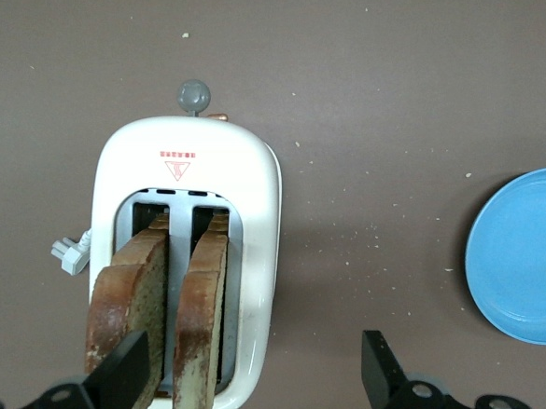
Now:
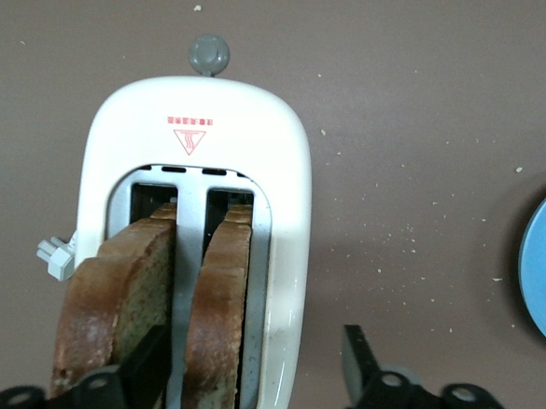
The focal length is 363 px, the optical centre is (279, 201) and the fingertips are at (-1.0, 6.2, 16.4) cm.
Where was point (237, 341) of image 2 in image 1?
[211, 325]
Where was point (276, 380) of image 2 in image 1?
[249, 353]
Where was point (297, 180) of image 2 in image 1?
[263, 198]
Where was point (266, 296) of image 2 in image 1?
[240, 289]
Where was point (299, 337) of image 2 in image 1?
[268, 320]
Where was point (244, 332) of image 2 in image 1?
[223, 316]
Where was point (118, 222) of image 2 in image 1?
[123, 232]
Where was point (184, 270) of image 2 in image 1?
[176, 269]
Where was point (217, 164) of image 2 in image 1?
[199, 187]
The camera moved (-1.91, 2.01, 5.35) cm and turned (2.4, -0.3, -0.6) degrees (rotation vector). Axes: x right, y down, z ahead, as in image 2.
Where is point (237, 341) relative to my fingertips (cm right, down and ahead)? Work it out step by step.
In image 1: (211, 325)
Lens distortion: small
Without the rotation = (211, 325) rotated by (-2.4, 0.3, 0.6) degrees = (211, 341)
Disparity in x = 211 - 237 = -26 px
Pixels from centre = 211 - 279 = -68 px
Depth = (focal length · move right - pixels from centre · move ahead) / disparity = (363 · (-1.91) - (-68) · 5.35) / (-26) = (-693.33 - (-363.8)) / (-26) = -329.53 / (-26) = 12.7 cm
Right of the camera = (x - centre x) · depth / focal length = (237 - 279) · 12.7 / 363 = -1.5 cm
Down from the camera = (y - centre y) · depth / focal length = (341 - 201) · 12.7 / 363 = 4.9 cm
From the fingertips = (right, down, depth) - fingertips = (-1.5, 4.9, 12.7) - (-1.0, 6.2, 16.4) = (-0.5, -1.3, -3.7) cm
Is that point where the fingertips would close? maybe
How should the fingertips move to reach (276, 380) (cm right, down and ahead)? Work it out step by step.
In image 1: (249, 353)
Lens distortion: small
Without the rotation = (249, 353) rotated by (-2.4, 0.3, 0.6) degrees = (249, 371)
Disparity in x = 249 - 276 = -27 px
Pixels from centre = 249 - 279 = -30 px
Depth = (focal length · move right - pixels from centre · move ahead) / disparity = (363 · (-1.91) - (-30) · 5.35) / (-27) = (-693.33 - (-160.5)) / (-27) = -532.83 / (-27) = 19.7 cm
Right of the camera = (x - centre x) · depth / focal length = (276 - 279) · 19.7 / 363 = -0.2 cm
Down from the camera = (y - centre y) · depth / focal length = (380 - 201) · 19.7 / 363 = 9.7 cm
From the fingertips = (right, down, depth) - fingertips = (-0.2, 9.7, 19.7) - (-1.0, 6.2, 16.4) = (0.8, 3.5, 3.3) cm
Is that point where the fingertips would close? no
